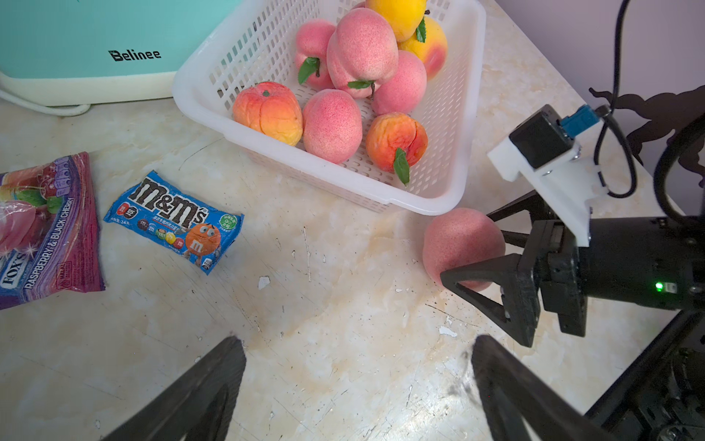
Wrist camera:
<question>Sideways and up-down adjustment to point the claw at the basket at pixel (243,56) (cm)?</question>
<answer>Left 11.5 cm / up 10.8 cm</answer>
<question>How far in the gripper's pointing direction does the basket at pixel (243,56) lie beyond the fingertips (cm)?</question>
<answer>23.4 cm</answer>
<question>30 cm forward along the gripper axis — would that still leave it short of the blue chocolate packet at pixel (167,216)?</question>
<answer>No</answer>
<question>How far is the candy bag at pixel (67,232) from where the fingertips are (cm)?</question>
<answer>28.2 cm</answer>
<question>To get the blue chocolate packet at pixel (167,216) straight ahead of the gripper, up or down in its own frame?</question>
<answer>Down</answer>
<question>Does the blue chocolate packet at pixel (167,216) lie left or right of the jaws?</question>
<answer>Left</answer>
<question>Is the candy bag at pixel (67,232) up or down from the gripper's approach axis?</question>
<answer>Down</answer>
